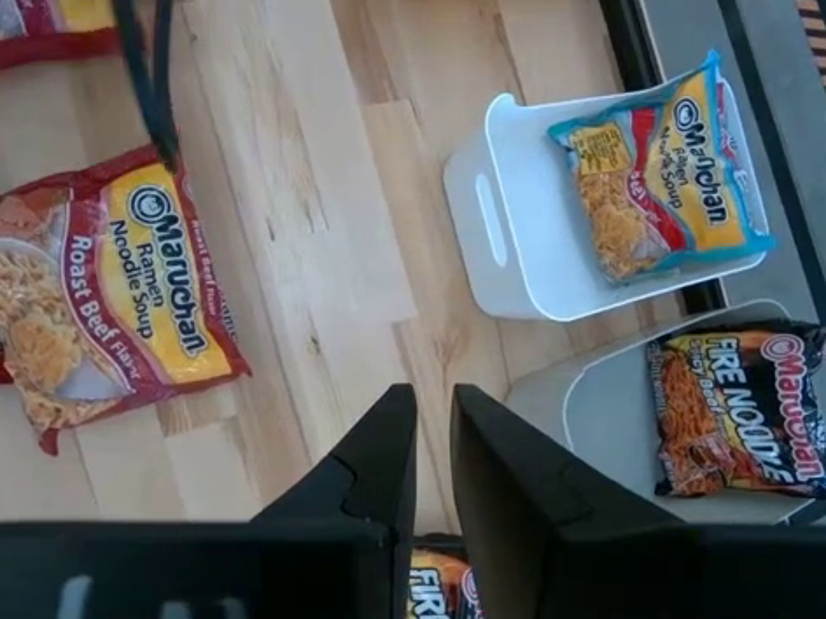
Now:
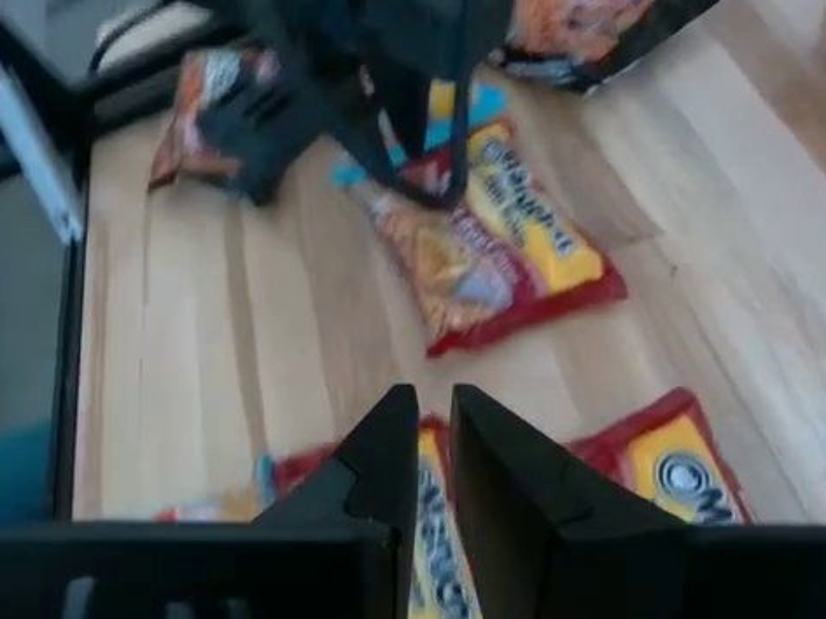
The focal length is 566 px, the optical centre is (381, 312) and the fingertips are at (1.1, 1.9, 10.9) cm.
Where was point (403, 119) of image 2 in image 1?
out of view
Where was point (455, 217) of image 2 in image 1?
out of view
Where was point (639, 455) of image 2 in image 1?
[120, 187]
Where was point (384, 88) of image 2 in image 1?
out of view
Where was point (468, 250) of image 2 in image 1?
out of view
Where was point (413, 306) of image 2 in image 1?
out of view
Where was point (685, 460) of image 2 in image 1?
[155, 191]
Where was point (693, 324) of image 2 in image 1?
[199, 88]
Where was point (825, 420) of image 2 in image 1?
[274, 179]
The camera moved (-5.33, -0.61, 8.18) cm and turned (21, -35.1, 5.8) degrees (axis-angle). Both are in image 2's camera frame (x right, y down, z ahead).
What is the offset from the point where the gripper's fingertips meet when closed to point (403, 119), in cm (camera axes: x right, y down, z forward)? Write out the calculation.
Match in image 1: out of view, so can't triangulate
Estimated depth ≈ 32.8 cm
Right of the camera = (x − centre x) × depth ÷ focal length = (403 − 381) × 32.8 ÷ 566 = 1.3 cm
Down from the camera = (y − centre y) × depth ÷ focal length = (119 − 312) × 32.8 ÷ 566 = -11.2 cm
From the fingertips = (right, down, depth) − fingertips = (1.3, -11.2, 32.8) − (1.1, 1.9, 10.9) = (0.2, -13.1, 21.9) cm
If I closed now, would that point be between the fingertips? no
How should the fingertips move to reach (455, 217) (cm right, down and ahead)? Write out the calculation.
Match in image 1: out of view, so can't triangulate
Estimated depth ≈ 32.3 cm
Right of the camera = (x − centre x) × depth ÷ focal length = (455 − 381) × 32.3 ÷ 566 = 4.2 cm
Down from the camera = (y − centre y) × depth ÷ focal length = (217 − 312) × 32.3 ÷ 566 = -5.4 cm
From the fingertips = (right, down, depth) − fingertips = (4.2, -5.4, 32.3) − (1.1, 1.9, 10.9) = (3.1, -7.3, 21.4) cm
If I closed now, would that point be between the fingertips? no
